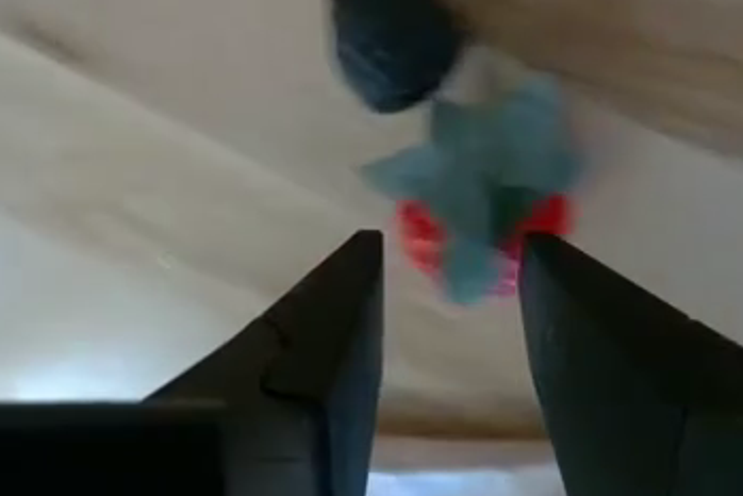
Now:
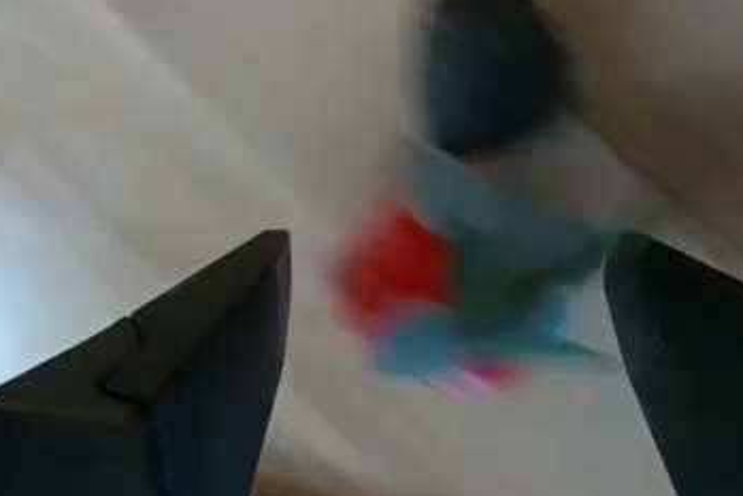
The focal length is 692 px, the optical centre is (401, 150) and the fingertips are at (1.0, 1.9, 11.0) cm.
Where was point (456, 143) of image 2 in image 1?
[389, 107]
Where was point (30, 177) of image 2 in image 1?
[115, 239]
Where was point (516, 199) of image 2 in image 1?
[454, 128]
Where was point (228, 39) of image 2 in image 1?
[214, 88]
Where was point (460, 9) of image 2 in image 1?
[349, 0]
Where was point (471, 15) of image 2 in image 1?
[358, 4]
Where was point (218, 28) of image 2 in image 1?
[204, 84]
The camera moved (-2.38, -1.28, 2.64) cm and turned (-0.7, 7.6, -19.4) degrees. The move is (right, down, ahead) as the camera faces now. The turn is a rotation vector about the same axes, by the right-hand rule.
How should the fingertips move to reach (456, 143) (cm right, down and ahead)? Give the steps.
Match in image 1: (389, 107)
Lens distortion: small
Corrected for the turn = (389, 107) rotated by (0.7, -7.6, 19.4) degrees = (315, 81)
Disparity in x = 315 − 456 = -141 px
Pixels from centre = 315 − 401 = -86 px
Depth = (focal length × move right − pixels from centre × move ahead) / disparity = (692 × (-2.38) − (-86) × 2.64) / (-141) = (-1646.96 − (-227.04)) / (-141) = -1419.92 / (-141) = 10.1 cm
Right of the camera = (x − centre x) × depth / focal length = (456 − 401) × 10.1 / 692 = 0.8 cm
Down from the camera = (y − centre y) × depth / focal length = (143 − 150) × 10.1 / 692 = -0.1 cm
Offset = (right, down, depth) − fingertips = (0.8, -0.1, 10.1) − (1.0, 1.9, 11.0) = (-0.2, -2.0, -0.9) cm
Between the fingers? no
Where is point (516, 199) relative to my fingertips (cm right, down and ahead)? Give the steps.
Match in image 1: (454, 128)
Lens distortion: small
Corrected for the turn = (454, 128) rotated by (0.7, -7.6, 19.4) degrees = (370, 123)
Disparity in x = 370 − 516 = -146 px
Pixels from centre = 370 − 401 = -31 px
Depth = (focal length × move right − pixels from centre × move ahead) / disparity = (692 × (-2.38) − (-31) × 2.64) / (-146) = (-1646.96 − (-81.84)) / (-146) = -1565.12 / (-146) = 10.7 cm
Right of the camera = (x − centre x) × depth / focal length = (516 − 401) × 10.7 / 692 = 1.8 cm
Down from the camera = (y − centre y) × depth / focal length = (199 − 150) × 10.7 / 692 = 0.8 cm
Offset = (right, down, depth) − fingertips = (1.8, 0.8, 10.7) − (1.0, 1.9, 11.0) = (0.8, -1.1, -0.3) cm
Between the fingers? maybe
